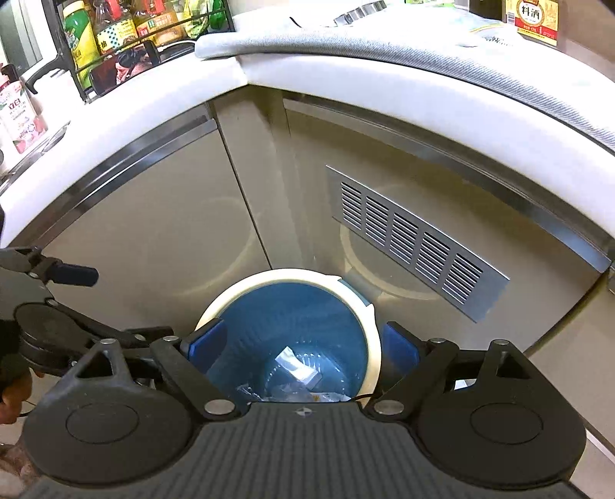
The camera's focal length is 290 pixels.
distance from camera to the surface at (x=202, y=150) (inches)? 12.7
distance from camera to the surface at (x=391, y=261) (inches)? 13.0
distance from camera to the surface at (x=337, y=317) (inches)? 18.9
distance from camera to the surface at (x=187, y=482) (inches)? 1.3
